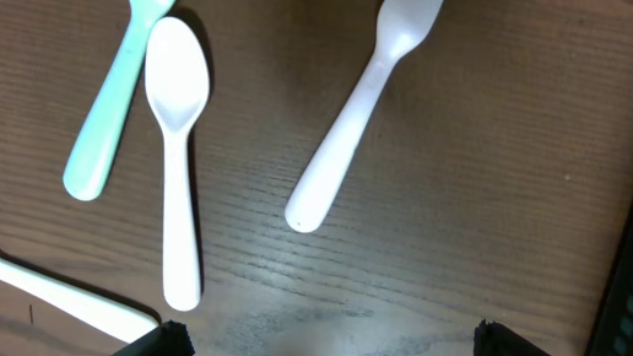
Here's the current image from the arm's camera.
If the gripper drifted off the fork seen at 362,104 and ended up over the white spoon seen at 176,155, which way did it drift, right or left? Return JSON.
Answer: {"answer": "left"}
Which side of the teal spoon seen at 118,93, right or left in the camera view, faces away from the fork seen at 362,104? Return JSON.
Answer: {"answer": "left"}
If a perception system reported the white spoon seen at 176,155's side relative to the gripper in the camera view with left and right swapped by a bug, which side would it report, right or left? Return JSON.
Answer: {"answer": "right"}
